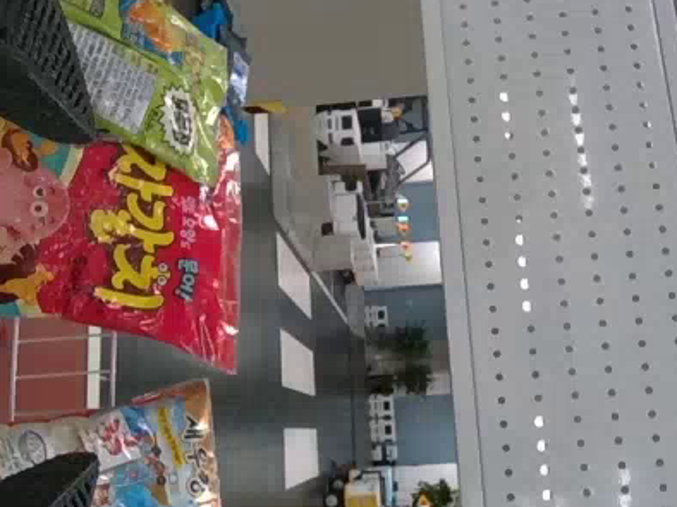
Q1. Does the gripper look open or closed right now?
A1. open

Q2. What is the distance between the red bag at x=60, y=222 and the spot at x=528, y=176, measured point to point (centimetres)? No need to be exact.
A2. approximately 32 centimeters

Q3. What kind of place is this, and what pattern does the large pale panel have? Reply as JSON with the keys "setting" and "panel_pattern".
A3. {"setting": "indoor room", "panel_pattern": "rows of small holes"}

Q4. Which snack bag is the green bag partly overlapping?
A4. the red one

